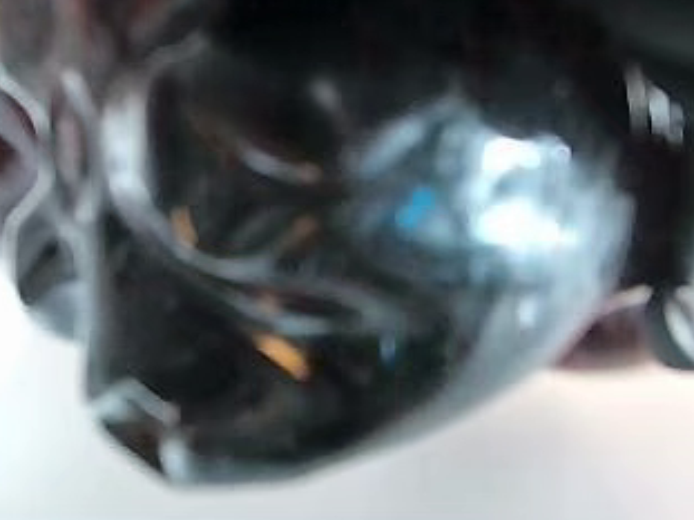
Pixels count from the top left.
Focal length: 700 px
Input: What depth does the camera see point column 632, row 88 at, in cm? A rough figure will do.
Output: I'd say 7 cm.
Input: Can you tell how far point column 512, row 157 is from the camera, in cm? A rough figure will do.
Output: Estimated at 7 cm.
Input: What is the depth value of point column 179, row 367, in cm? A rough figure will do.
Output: Depth: 7 cm.
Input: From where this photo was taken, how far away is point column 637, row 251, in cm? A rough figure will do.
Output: About 8 cm.
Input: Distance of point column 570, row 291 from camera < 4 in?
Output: Yes.
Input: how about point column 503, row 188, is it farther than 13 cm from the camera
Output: No.
